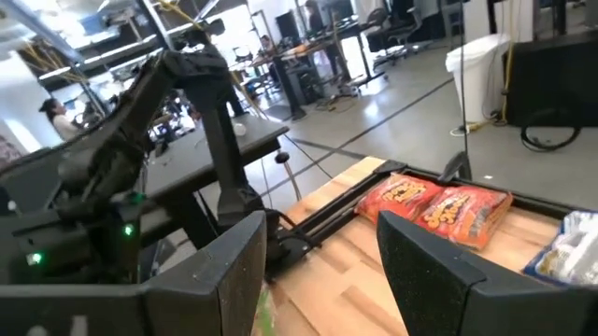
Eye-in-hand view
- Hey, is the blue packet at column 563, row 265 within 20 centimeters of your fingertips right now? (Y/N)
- N
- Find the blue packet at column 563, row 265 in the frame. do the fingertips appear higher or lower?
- higher
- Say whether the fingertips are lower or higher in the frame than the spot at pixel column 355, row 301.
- higher
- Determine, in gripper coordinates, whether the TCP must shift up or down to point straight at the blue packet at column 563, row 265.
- down
